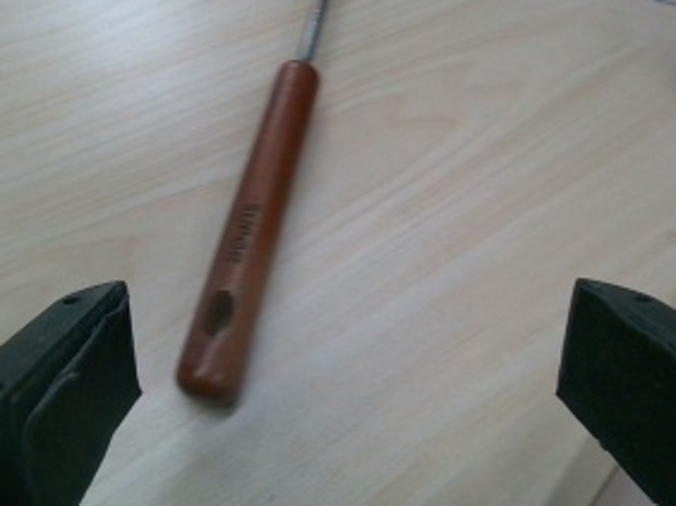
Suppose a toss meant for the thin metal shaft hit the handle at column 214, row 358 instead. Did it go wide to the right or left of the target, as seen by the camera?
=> left
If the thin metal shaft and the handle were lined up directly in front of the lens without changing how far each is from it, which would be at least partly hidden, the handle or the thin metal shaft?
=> the thin metal shaft
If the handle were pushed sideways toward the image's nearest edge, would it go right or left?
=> left
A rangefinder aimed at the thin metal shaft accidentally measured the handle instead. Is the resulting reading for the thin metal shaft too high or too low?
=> too low
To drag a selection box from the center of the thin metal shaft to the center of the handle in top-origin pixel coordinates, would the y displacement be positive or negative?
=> positive
